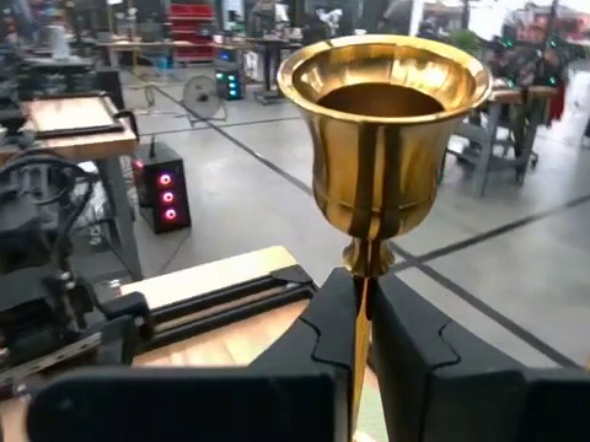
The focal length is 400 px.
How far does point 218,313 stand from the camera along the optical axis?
0.661 m

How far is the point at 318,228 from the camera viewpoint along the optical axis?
9.042 ft

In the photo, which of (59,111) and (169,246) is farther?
(169,246)

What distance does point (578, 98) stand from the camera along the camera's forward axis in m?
4.317

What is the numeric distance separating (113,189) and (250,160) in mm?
2340

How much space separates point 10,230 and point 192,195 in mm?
2971

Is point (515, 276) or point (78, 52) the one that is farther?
point (78, 52)

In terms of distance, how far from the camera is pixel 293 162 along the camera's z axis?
402.3 centimetres

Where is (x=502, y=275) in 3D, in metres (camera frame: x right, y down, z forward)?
(1.192, 0.315, 2.206)

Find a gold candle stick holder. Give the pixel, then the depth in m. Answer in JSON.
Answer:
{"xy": [381, 91], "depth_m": 0.091}

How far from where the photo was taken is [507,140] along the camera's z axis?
337.9 cm

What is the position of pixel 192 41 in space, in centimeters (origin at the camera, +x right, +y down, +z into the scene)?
(-150.9, -266.7, 604.2)

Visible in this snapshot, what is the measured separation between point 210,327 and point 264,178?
3.018m

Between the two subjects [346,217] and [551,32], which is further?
[551,32]

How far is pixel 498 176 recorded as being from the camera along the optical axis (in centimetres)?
363.9

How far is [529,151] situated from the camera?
338.3 centimetres

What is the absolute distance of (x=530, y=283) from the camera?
2137 mm

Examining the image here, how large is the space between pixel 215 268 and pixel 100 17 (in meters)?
6.018
